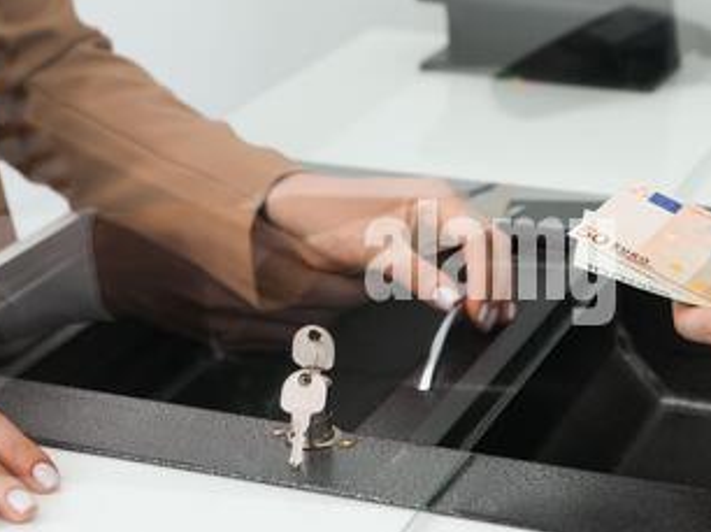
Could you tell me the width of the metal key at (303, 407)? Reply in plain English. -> About 0.7 inches.
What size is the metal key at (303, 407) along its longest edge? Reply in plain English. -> About 1.7 inches.
